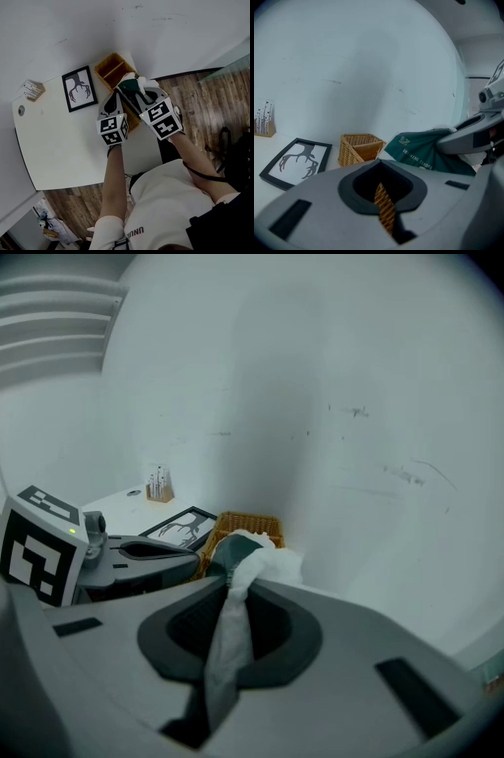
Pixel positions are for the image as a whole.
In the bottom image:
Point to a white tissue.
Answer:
[228,648]

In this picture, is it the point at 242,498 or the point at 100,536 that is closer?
the point at 100,536

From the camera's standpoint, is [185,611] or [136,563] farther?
[136,563]

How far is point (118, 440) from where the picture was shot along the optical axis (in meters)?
0.644

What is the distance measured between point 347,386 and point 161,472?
0.576 meters

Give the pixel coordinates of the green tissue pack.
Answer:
[225,548]

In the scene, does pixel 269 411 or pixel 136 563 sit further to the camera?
pixel 269 411

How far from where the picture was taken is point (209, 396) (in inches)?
11.80

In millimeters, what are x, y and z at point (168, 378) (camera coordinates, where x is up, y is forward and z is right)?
(397, 326, -248)

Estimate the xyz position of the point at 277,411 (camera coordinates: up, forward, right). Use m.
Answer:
(0.179, 0.253, 0.051)

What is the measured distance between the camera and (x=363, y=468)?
0.223 m

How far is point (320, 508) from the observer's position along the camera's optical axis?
288mm

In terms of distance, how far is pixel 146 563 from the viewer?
113 mm

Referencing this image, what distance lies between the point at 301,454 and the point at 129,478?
3.064ft

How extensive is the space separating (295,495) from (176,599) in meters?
0.279

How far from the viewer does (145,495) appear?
529 millimetres

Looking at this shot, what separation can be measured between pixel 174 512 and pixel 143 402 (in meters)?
0.464

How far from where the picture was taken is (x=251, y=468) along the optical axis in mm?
327

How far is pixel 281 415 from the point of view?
25.4 centimetres
